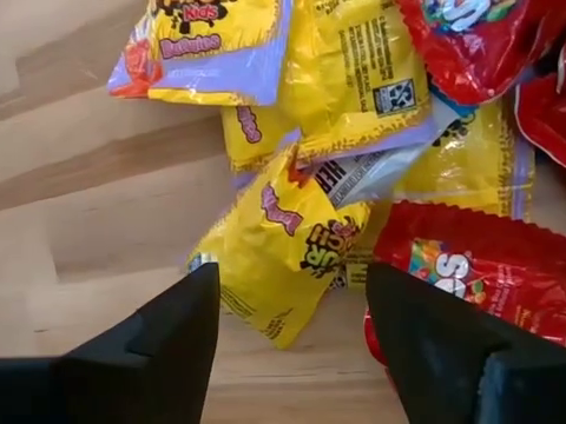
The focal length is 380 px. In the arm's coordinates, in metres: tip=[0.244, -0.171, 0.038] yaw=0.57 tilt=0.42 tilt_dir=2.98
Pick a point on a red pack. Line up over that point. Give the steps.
Red pack: pixel (512, 266)
Where the gripper would land: (312, 265)
Error right in the image ≈ 0.064 m
Error up in the image ≈ -0.001 m
Image right, in the arm's axes = (cos(yaw), sin(yaw)) = (cos(0.57), sin(0.57)) = (0.842, 0.540)
Image up, in the arm's axes = (-sin(yaw), cos(yaw)) = (-0.540, 0.842)
Move = error right · image right + error up · image up = 0.064 · (0.842, 0.540) + (-0.001) · (-0.540, 0.842) = (0.054, 0.034) m
New position = tip + move = (0.244, -0.171) + (0.054, 0.034) = (0.298, -0.137) m
Length of the move = √(0.054² + 0.034²) = 0.064 m
Lined up already (within 0.02 m)? 0.064 ≥ 0.02, so no
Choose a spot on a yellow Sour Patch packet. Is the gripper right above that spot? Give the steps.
Yellow Sour Patch packet: pixel (278, 243)
Where the gripper would land: (312, 265)
Error right in the image ≈ -0.010 m
Error up in the image ≈ 0.008 m
Image right, in the arm's axes = (cos(yaw), sin(yaw)) = (cos(0.57), sin(0.57)) = (0.842, 0.540)
Image up, in the arm's axes = (-sin(yaw), cos(yaw)) = (-0.540, 0.842)
Move = error right · image right + error up · image up = -0.010 · (0.842, 0.540) + 0.008 · (-0.540, 0.842) = (-0.013, 0.001) m
New position = tip + move = (0.244, -0.171) + (-0.013, 0.001) = (0.231, -0.170) m
Length of the move = √((-0.013)² + 0.001²) = 0.013 m
Lined up (within 0.02 m)? 0.013 < 0.02, so yes
